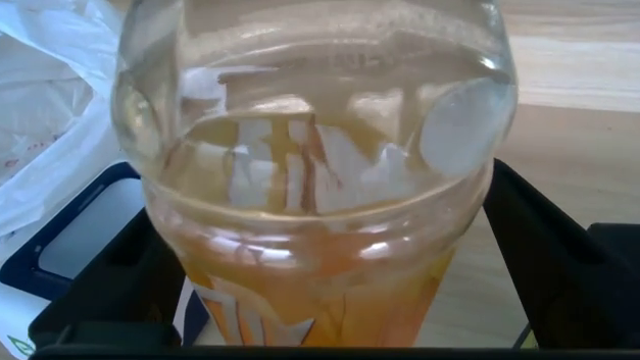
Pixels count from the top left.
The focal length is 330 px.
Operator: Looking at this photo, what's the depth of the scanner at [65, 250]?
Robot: Roughly 176 mm.
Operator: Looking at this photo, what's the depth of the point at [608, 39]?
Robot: Roughly 324 mm.
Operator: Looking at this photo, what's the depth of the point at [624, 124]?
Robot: Roughly 329 mm.
